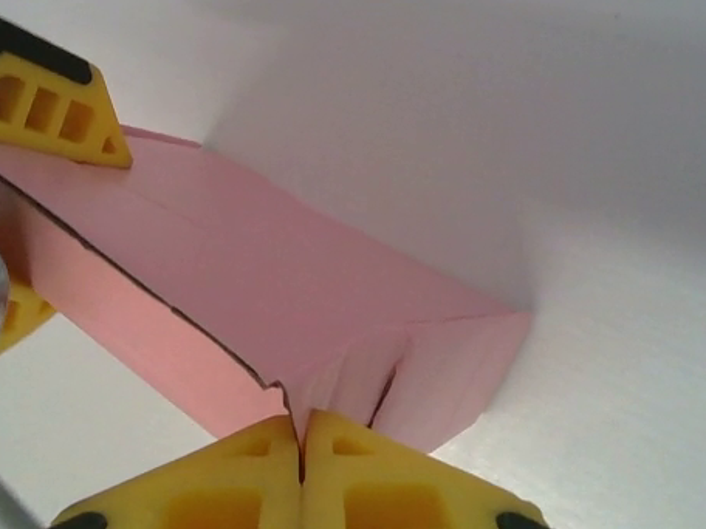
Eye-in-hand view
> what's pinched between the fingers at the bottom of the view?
the edge of a pink cardboard box
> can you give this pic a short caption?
yellow grippers handling a pink cardboard box
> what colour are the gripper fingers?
yellow
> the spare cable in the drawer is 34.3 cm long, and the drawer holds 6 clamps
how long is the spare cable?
34.3 cm
> you're the gripper. is the box at pixel (262, 283) less than 70 mm from your fingertips? True or false?
true
